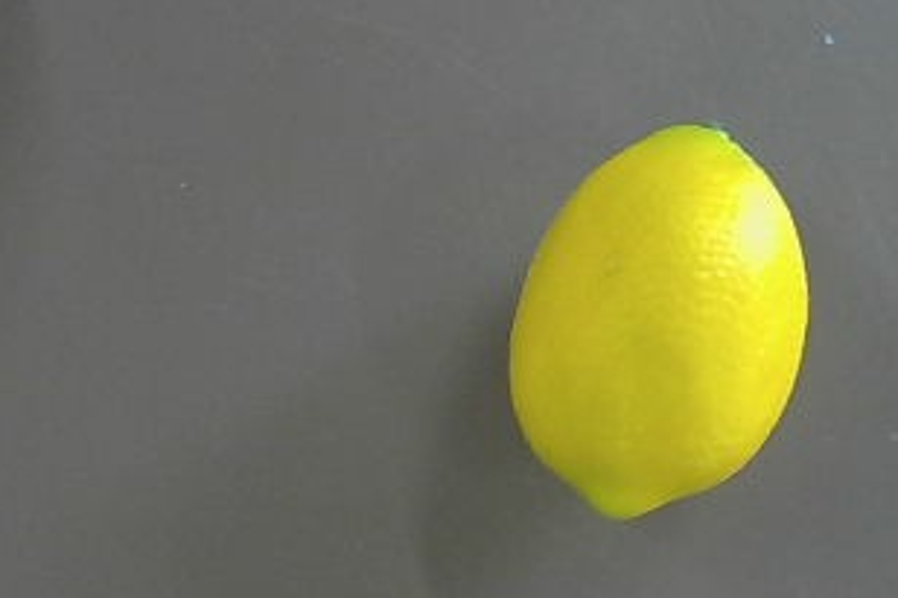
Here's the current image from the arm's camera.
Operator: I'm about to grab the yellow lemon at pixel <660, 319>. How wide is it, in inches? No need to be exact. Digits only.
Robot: 3
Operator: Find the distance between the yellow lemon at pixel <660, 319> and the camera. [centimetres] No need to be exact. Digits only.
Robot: 29
